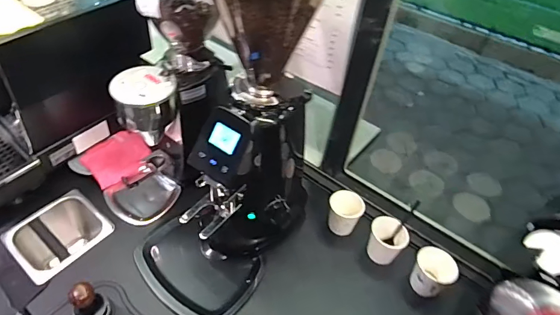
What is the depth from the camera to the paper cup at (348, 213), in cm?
83.6
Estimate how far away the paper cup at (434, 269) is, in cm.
74.9
